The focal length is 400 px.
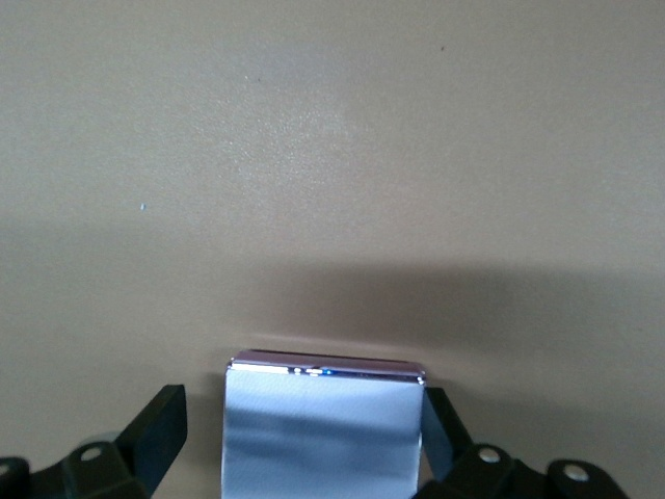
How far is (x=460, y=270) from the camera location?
0.508ft

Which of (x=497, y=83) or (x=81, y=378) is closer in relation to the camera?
(x=497, y=83)

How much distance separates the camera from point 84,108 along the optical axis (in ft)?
0.532

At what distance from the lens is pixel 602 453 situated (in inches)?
6.10

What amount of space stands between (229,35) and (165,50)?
0.086ft

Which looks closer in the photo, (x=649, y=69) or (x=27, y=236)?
(x=649, y=69)

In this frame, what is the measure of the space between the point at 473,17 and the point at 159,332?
6.85 inches

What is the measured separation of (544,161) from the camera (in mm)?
150

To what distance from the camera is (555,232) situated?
151 millimetres

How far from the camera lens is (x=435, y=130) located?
0.152 metres

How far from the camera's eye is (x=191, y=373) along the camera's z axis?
0.166 meters

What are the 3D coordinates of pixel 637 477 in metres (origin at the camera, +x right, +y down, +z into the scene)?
(0.117, 0.088, 0.155)

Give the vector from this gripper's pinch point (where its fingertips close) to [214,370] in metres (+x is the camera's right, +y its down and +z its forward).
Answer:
(-0.039, -0.010, 0.002)

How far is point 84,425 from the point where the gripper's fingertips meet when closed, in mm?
98

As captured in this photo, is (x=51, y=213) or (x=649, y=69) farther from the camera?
(x=51, y=213)

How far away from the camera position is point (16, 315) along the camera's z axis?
170mm

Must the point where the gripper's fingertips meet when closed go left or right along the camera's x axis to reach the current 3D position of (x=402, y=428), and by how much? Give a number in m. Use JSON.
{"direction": "right", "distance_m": 0.035}

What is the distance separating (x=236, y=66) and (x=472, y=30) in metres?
0.091

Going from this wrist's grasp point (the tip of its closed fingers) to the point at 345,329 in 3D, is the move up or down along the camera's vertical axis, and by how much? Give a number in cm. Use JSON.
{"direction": "up", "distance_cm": 2.9}

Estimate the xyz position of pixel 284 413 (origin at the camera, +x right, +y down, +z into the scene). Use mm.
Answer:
(-19, 60, 149)

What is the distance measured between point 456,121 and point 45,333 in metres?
0.190

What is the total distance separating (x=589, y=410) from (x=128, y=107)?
218 mm

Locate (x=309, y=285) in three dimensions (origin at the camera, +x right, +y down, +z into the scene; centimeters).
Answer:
(-1.0, 1.4, 16.0)

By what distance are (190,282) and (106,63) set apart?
0.309 ft

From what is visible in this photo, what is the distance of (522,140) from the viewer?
150 millimetres
